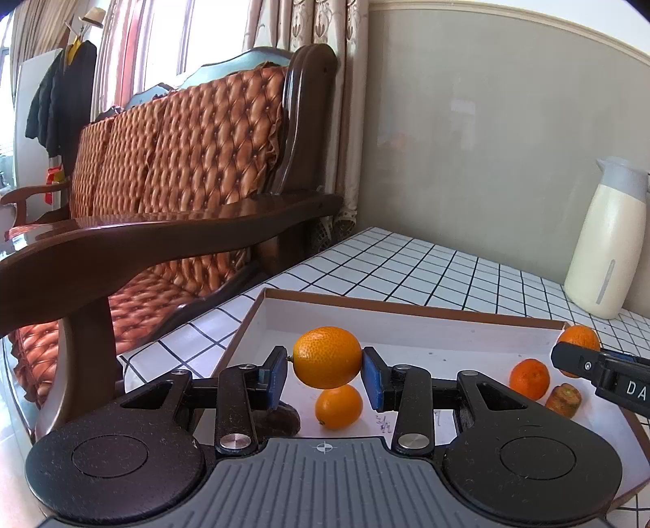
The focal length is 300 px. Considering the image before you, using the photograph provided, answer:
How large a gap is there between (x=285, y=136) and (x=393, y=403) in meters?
0.545

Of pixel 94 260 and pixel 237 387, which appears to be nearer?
pixel 237 387

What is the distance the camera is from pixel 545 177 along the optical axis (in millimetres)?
453

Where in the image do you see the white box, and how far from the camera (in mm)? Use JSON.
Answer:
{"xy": [406, 325], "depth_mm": 272}

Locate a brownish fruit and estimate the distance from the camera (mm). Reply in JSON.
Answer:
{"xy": [564, 400], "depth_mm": 185}

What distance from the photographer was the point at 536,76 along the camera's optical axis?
383mm

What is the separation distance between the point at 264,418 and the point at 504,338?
0.788ft

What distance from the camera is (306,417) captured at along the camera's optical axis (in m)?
0.201

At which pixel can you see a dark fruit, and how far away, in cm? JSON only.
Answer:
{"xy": [282, 420], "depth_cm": 17.0}

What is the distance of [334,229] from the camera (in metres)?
0.694

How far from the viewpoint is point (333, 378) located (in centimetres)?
13.3

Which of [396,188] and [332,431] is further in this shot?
[396,188]

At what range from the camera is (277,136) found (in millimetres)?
532

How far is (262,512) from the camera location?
0.040m

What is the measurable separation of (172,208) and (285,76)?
1.340 ft

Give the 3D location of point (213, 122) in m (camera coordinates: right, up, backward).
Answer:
(-0.252, 0.358, -0.590)

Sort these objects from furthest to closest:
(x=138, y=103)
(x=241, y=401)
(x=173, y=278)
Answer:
(x=138, y=103)
(x=173, y=278)
(x=241, y=401)

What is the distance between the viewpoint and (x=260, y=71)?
0.525 metres

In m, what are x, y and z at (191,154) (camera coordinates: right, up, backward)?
(-0.315, 0.297, -0.628)

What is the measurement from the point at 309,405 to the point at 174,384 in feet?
0.485
